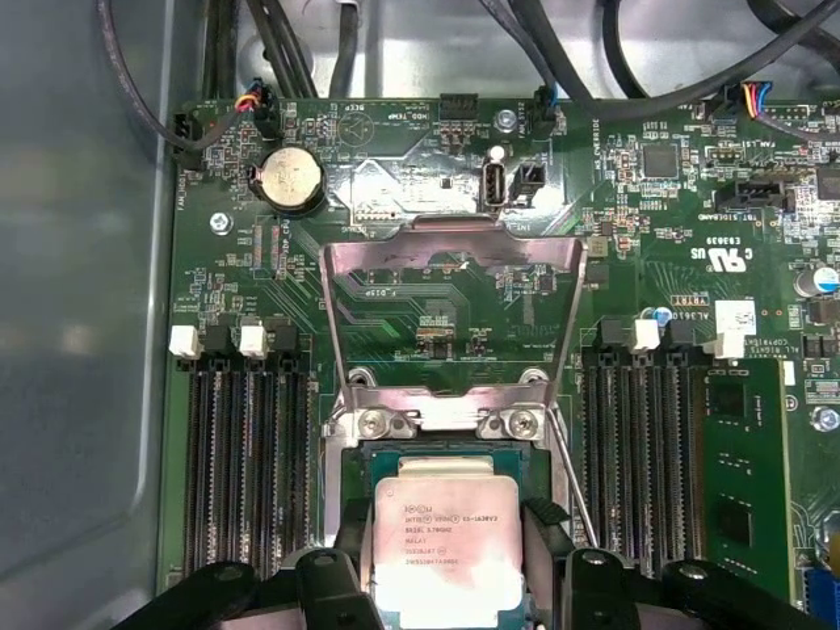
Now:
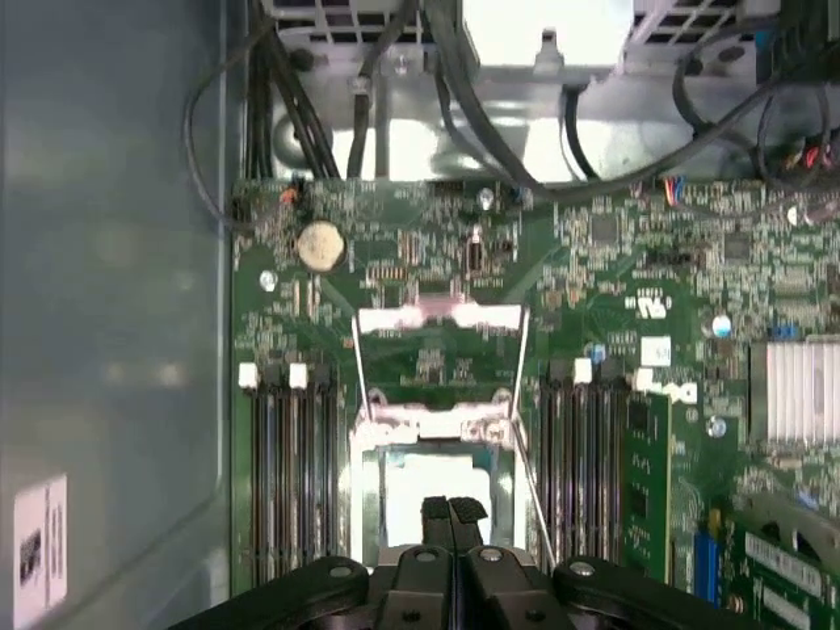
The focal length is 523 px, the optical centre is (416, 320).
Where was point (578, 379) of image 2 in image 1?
[640, 345]
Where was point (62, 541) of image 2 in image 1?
out of view
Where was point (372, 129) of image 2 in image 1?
[361, 53]
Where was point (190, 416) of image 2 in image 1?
[92, 390]
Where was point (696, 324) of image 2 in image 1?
[787, 282]
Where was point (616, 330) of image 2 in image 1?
[681, 289]
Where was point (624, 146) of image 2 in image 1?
[676, 68]
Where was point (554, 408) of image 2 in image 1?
[604, 392]
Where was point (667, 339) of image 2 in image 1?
[750, 301]
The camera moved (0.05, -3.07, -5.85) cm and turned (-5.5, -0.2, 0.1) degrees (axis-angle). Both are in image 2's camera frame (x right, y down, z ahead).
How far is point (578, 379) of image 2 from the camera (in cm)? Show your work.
In image 1: (640, 345)
Lens distortion: small
Corrected for the turn = (640, 345) rotated by (5.5, 0.2, -0.1) degrees = (642, 294)
Disparity in y = 294 - 379 = -85 px
Pixels from centre = 294 - 320 = -26 px
Depth = (focal length * move down - pixels from centre * move ahead) / disparity = (523 * (-3.07) - (-26) * (-5.85)) / (-85) = (-1605.61 - 152.1) / (-85) = -1757.71 / (-85) = 20.7 cm
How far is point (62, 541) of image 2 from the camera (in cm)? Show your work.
In image 1: out of view, so can't triangulate
Depth by eye ~ 12.4 cm
